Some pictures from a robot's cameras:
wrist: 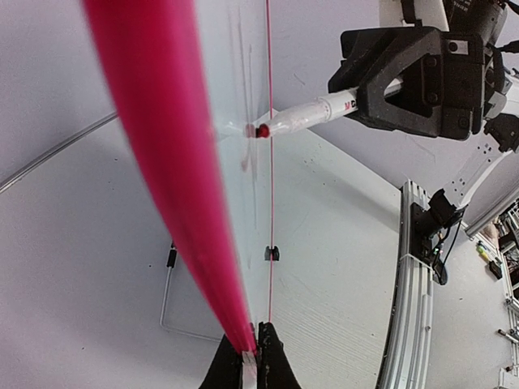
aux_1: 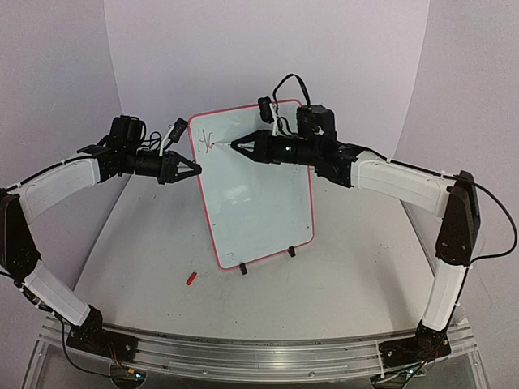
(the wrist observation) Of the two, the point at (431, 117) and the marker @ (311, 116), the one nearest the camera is the marker @ (311, 116).
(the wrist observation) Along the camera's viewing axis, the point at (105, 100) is 525 mm out.
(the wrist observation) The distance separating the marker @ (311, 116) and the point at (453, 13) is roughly 150 mm.
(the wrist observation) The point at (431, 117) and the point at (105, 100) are 599 mm apart.
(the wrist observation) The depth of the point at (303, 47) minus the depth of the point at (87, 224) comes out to 330 mm.
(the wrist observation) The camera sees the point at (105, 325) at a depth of 294 mm.
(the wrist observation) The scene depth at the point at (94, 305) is 305 mm.
